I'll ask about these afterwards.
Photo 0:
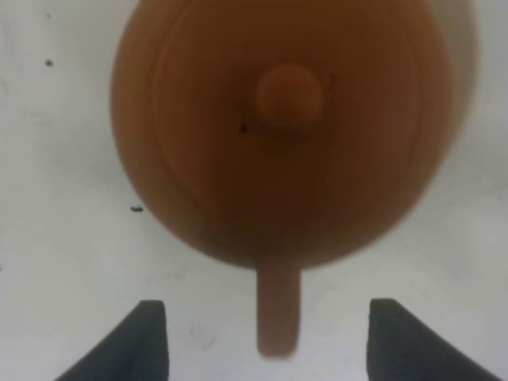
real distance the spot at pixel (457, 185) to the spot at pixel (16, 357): 0.194 metres
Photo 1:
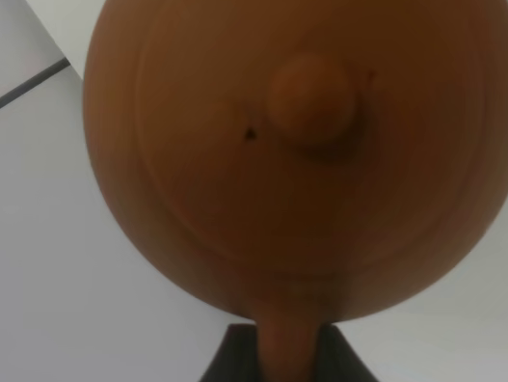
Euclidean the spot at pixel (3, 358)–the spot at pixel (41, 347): 0.023 metres
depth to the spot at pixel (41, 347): 0.322 metres
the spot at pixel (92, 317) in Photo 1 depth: 0.315 metres
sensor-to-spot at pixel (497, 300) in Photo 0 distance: 0.176 metres
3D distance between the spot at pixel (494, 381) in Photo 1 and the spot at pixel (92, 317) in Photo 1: 0.200 metres
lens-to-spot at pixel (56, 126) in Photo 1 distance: 0.281 metres
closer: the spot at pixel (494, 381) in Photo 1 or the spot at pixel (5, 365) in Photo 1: The spot at pixel (494, 381) in Photo 1
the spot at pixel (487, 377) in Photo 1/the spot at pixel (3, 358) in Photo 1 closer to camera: The spot at pixel (487, 377) in Photo 1
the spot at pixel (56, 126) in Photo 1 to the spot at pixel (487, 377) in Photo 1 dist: 0.227 metres
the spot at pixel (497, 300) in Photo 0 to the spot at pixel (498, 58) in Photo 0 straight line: 0.085 metres
